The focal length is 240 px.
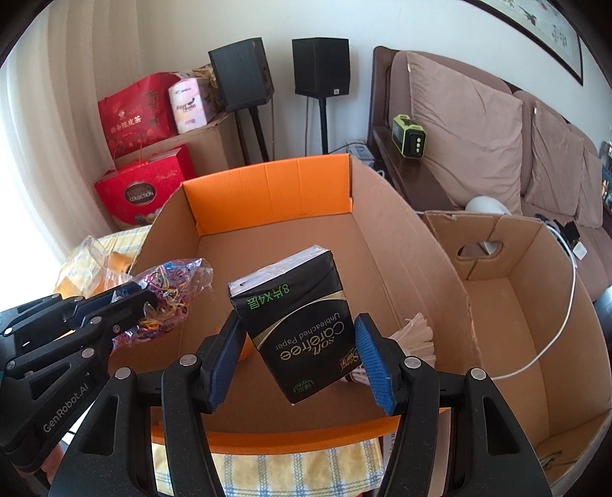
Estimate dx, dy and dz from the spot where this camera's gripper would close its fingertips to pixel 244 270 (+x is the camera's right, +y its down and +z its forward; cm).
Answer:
(-6.9, -1.6, 15.4)

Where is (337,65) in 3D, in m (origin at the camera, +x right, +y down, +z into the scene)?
(0.122, -0.608, 0.574)

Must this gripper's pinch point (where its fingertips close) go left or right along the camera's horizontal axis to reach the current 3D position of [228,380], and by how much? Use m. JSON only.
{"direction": "left", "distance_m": 0.030}

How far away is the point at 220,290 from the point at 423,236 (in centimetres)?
22.3

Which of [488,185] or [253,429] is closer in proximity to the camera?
[253,429]

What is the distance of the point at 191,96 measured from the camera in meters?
0.502

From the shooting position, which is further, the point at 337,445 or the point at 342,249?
the point at 342,249

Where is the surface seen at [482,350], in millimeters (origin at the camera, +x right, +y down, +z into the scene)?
(261, 138, 241)

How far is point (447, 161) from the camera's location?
573 millimetres

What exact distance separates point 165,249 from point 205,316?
0.089 metres

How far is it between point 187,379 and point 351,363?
86mm

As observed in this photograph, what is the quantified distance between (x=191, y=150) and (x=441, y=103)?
0.775 meters

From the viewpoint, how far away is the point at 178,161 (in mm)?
500

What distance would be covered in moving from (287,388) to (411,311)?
0.475 ft

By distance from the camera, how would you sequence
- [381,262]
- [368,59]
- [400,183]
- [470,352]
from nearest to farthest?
[470,352] < [381,262] < [400,183] < [368,59]

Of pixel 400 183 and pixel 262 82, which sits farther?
pixel 262 82

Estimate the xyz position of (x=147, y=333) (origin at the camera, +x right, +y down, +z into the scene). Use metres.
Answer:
(-0.093, 0.049, 0.116)

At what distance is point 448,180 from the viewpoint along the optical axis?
0.588 metres

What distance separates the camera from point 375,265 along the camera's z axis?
0.884ft

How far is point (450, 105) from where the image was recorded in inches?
20.55

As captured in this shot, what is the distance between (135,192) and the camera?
1.762 ft

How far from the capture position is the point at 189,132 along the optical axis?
0.543 m

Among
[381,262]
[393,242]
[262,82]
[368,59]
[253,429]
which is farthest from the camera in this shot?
[368,59]

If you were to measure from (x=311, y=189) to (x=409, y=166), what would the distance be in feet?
1.081

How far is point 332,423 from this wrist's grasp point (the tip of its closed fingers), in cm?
11.0

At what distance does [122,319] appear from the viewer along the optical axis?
101 millimetres

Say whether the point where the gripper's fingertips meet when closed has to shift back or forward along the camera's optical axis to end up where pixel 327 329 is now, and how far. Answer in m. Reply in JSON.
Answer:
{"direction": "back", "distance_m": 0.020}
